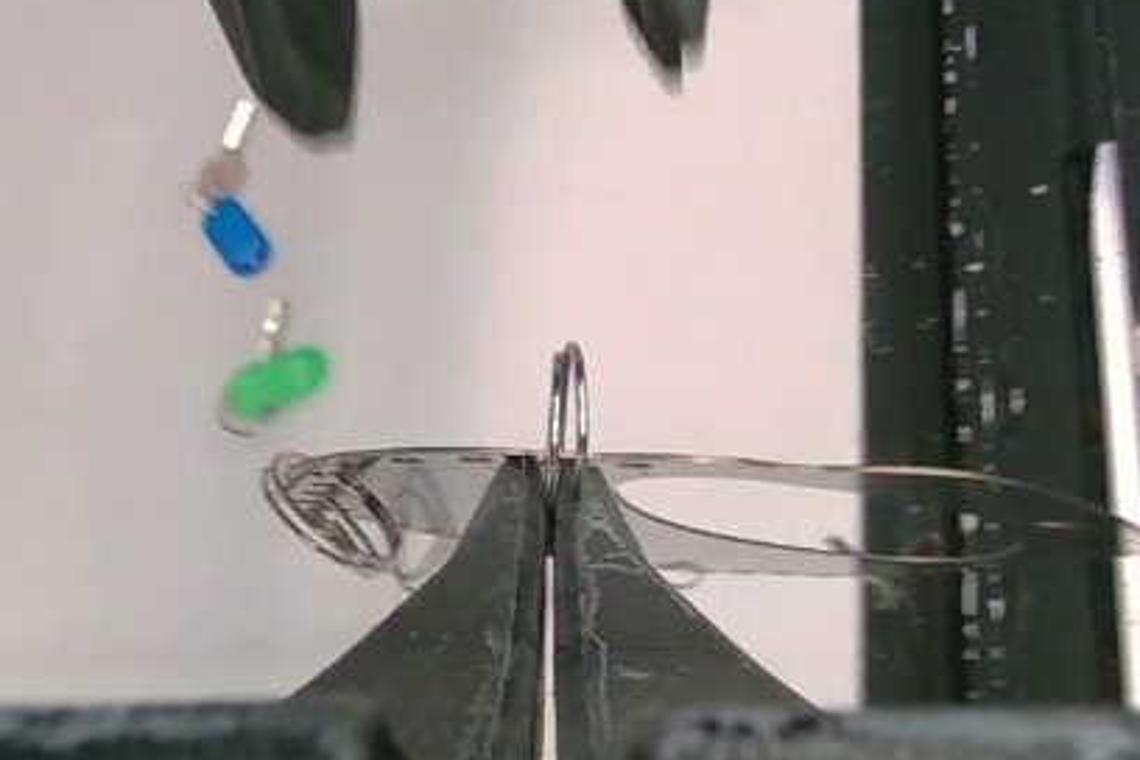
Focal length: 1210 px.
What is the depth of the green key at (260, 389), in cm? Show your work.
Real size ≈ 5.0 cm
Edges: (225, 407), (325, 357)
Size in the image = sqrt((325 - 225)^2 + (407 - 357)^2) = 112 px
Depth = focal length * real size / size in the image = 1210 * 5.0 / 112 = 54.0 cm
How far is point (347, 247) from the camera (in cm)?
54.4
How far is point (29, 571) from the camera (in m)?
0.536
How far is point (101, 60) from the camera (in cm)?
64.0
